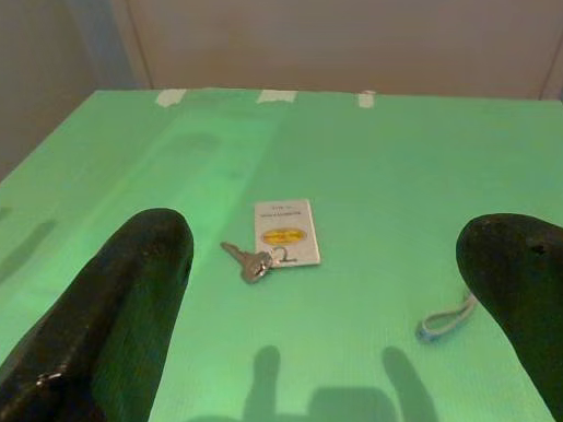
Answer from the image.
Input: In this picture, how far from the camera is point [220, 312]?
(A) 24.8 inches
(B) 12.5 inches
Output: (B) 12.5 inches
Input: Figure out the depth difference between point [112, 215] and the closer point [15, 290]
(A) 7.1 inches
(B) 2.1 inches
(C) 3.9 inches
Output: (B) 2.1 inches
Input: Can you measure the tagged key seen at [277, 245] to point [220, 312]?
(A) 2.8 inches
(B) 5.8 inches
(C) 24.4 inches
(D) 11.9 inches
Output: (A) 2.8 inches
Input: Which lies at a shorter distance from the camera: the tagged key seen at [277, 245] or point [69, 133]?
(A) point [69, 133]
(B) the tagged key seen at [277, 245]
Output: (B) the tagged key seen at [277, 245]
Input: Tell me the distance from the camera to point [435, 195].
(A) 9.3 inches
(B) 15.8 inches
(C) 5.5 inches
Output: (B) 15.8 inches
